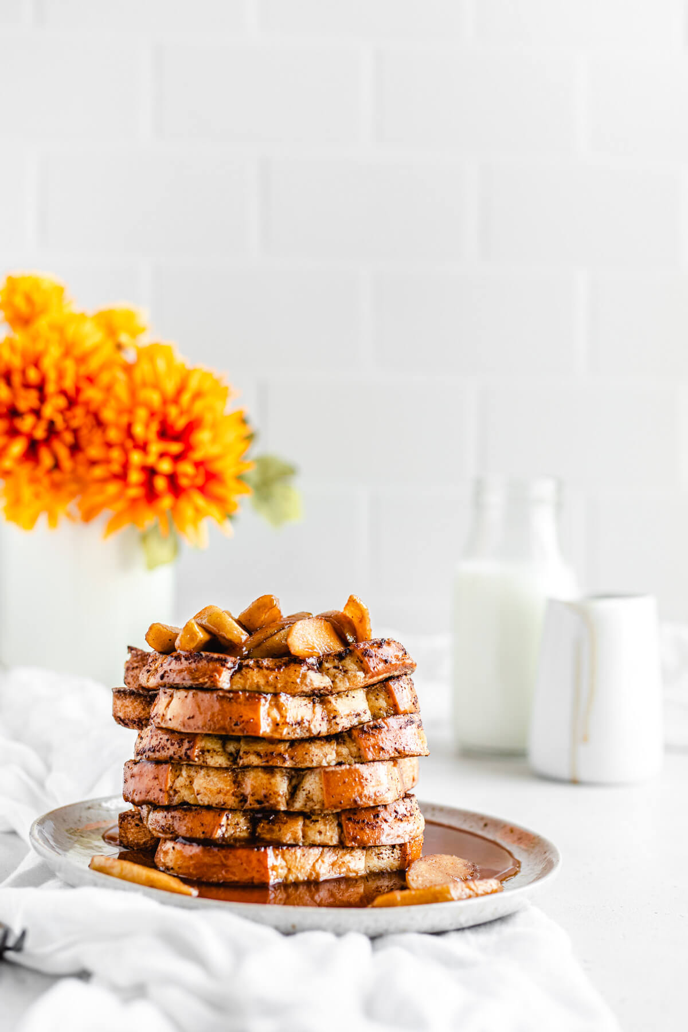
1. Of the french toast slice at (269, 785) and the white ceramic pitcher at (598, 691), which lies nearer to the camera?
The nearer to the camera, of the french toast slice at (269, 785) and the white ceramic pitcher at (598, 691), is the french toast slice.
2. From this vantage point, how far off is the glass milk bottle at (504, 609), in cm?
The distance between the lens and the glass milk bottle at (504, 609) is 98.4cm.
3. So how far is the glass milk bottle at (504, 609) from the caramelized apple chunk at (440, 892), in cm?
The 3D distance between the glass milk bottle at (504, 609) and the caramelized apple chunk at (440, 892) comes to 39.8cm.
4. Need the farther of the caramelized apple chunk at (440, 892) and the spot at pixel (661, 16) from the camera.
When the caramelized apple chunk at (440, 892) and the spot at pixel (661, 16) are compared by camera distance, the farther is the spot at pixel (661, 16).
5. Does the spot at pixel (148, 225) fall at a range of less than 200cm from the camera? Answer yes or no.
yes
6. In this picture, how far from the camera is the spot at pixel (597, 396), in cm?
The camera sees the spot at pixel (597, 396) at a depth of 136.0cm.
